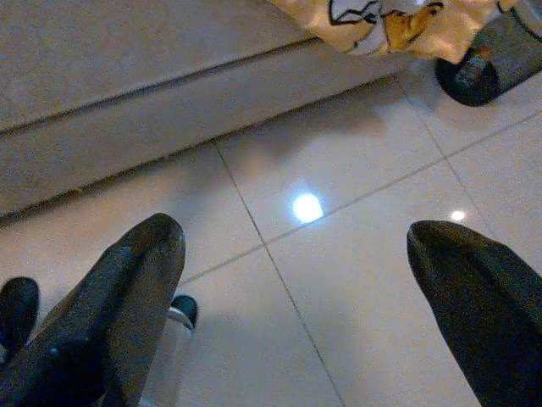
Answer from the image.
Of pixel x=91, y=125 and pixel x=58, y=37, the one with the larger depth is pixel x=91, y=125.
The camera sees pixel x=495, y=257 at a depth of 73 millimetres.
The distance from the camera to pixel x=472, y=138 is 896 millimetres.
